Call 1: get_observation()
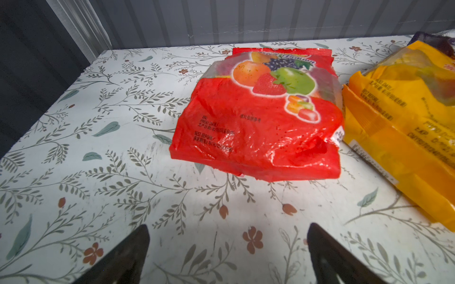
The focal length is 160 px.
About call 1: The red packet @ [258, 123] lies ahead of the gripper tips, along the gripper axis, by 5.2 cm.
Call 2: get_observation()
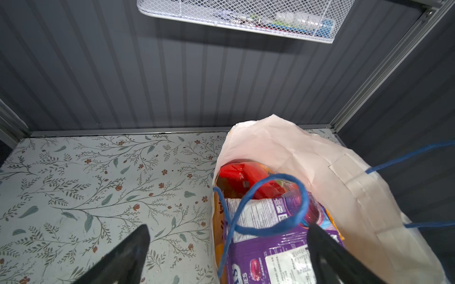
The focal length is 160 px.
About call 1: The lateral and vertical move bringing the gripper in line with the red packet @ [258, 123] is 2.5 cm right and 4.5 cm up.
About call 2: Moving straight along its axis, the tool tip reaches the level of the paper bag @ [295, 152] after 19.2 cm.
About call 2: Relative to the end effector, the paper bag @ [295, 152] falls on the right.
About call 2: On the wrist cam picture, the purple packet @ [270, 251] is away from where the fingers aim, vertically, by 9.9 cm down.
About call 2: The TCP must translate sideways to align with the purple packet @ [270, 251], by 5.1 cm right.
